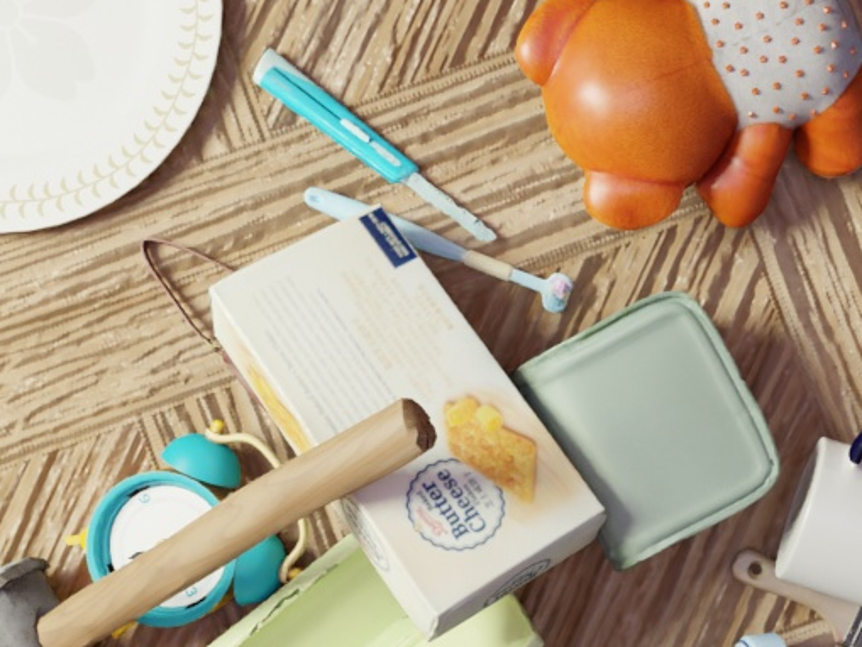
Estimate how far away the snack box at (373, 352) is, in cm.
79.4
